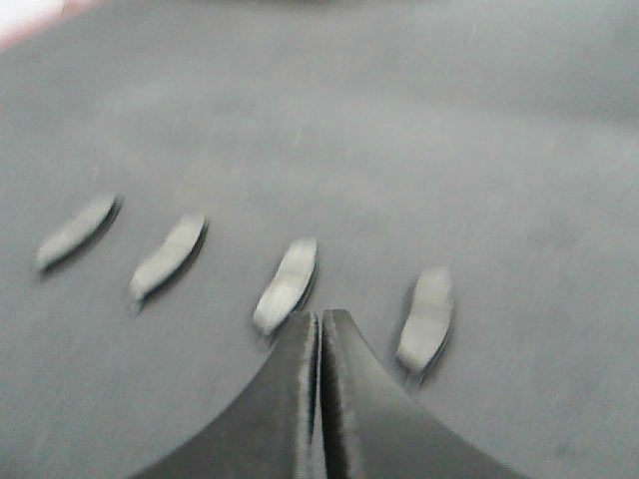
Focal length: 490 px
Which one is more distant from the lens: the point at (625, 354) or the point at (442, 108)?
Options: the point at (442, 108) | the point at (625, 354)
the point at (442, 108)
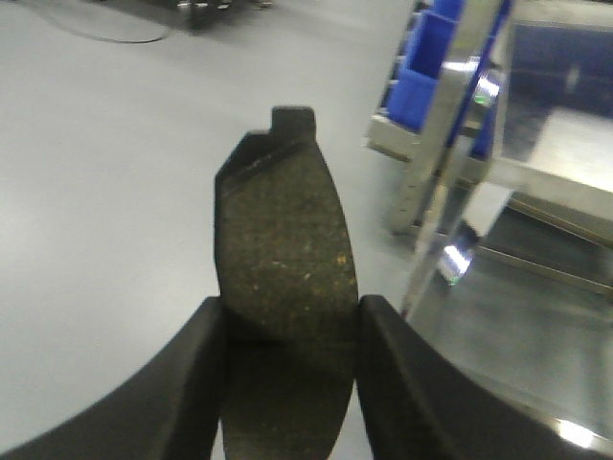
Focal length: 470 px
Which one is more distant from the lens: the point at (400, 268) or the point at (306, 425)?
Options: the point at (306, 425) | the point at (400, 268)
the point at (400, 268)
